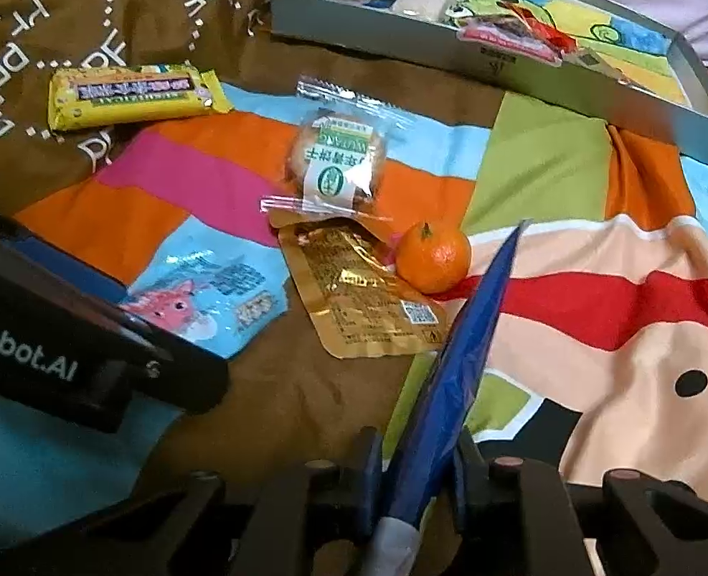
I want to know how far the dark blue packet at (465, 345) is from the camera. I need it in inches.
5.5 inches
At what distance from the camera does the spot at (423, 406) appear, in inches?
4.9 inches
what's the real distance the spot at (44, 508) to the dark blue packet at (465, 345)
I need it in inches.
5.0 inches
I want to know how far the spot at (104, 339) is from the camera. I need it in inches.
3.4 inches
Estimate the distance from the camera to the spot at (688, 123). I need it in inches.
11.7 inches
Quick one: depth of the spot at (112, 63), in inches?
11.4 inches
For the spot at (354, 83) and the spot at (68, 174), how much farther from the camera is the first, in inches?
3.6 inches
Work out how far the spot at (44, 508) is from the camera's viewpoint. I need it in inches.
4.7 inches
